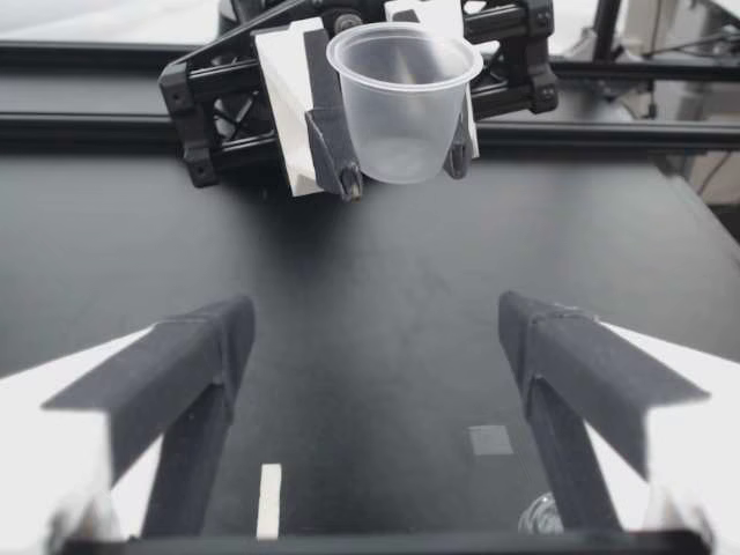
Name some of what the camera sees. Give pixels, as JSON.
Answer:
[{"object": "cup", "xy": [406, 104]}]

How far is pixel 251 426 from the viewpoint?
0.35 m

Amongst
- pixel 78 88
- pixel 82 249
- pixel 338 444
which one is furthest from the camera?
pixel 78 88

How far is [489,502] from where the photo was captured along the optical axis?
0.33 m

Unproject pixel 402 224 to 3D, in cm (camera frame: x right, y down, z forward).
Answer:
(0.7, -3.4, 50.8)

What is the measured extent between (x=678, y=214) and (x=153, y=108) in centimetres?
44.0

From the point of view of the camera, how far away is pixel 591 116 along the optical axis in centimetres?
67.2

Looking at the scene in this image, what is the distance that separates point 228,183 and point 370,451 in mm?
271

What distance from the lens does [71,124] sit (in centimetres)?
58.0

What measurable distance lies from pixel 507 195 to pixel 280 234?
17.1 centimetres

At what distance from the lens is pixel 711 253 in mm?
497

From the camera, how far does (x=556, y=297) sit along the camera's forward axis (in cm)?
44.9

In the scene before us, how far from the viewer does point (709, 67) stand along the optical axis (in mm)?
749

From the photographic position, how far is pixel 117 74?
2.288 ft

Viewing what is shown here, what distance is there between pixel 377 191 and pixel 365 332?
158 millimetres

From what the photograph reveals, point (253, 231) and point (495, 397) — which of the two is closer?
point (495, 397)

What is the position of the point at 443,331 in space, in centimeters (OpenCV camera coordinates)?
(2.9, 3.3, 41.9)
